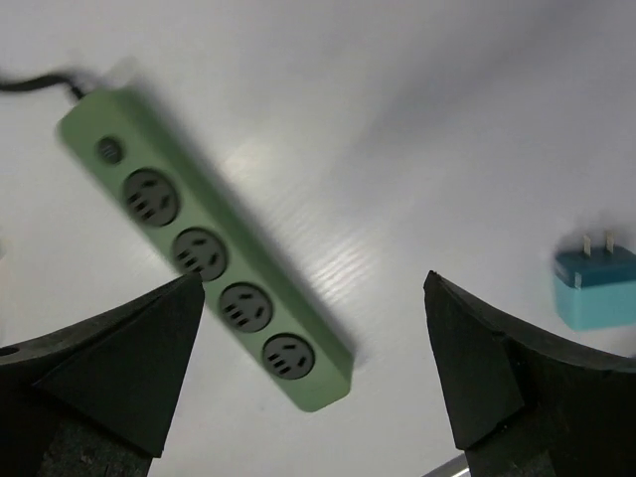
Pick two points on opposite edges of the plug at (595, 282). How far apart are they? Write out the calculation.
Real size: about 5.1 cm
Endpoints: (592, 247), (600, 328)
Size in pixels = sqrt((600 - 592)^2 + (328 - 247)^2) = 81 px
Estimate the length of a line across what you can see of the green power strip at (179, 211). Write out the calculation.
Real size: about 24.5 cm
Endpoints: (84, 99), (338, 398)
Size in pixels = sqrt((338 - 84)^2 + (398 - 99)^2) = 392 px
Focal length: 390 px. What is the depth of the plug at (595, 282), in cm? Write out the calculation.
Depth = focal length * real size / size in pixels = 390 * 5.1 / 81 = 24.6 cm
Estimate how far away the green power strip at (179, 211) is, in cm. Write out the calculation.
Depth = focal length * real size / size in pixels = 390 * 24.5 / 392 = 24.4 cm
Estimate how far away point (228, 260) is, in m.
0.243
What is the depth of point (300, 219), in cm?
26.2
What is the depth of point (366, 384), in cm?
30.0
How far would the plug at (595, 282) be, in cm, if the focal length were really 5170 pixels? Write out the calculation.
Depth = focal length * real size / size in pixels = 5170 * 5.1 / 81 = 325.5 cm
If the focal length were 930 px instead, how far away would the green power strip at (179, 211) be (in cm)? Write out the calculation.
Depth = focal length * real size / size in pixels = 930 * 24.5 / 392 = 58.1 cm
